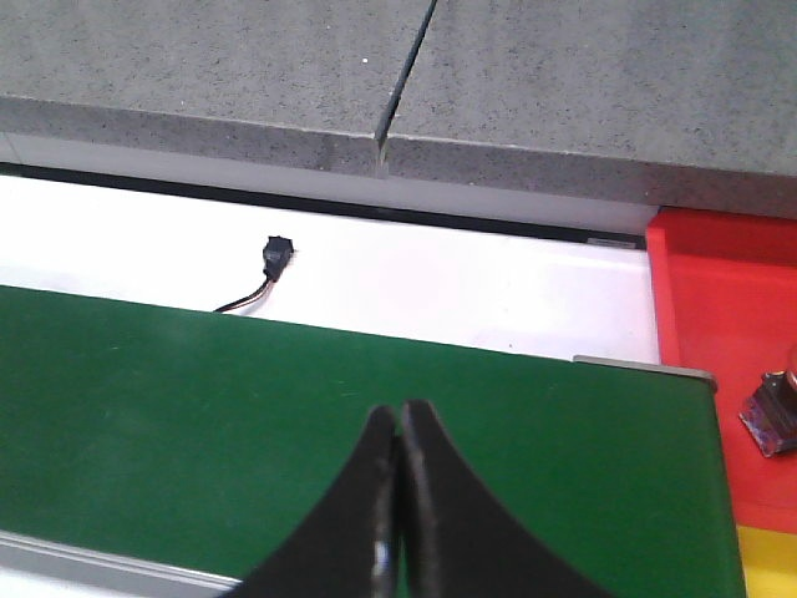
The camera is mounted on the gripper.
left or right of the jaws: the small black plug at pixel (278, 252)
Left.
how far till the fingertips are even with the small black plug at pixel (278, 252)
Use cm.
Approx. 38.4 centimetres.
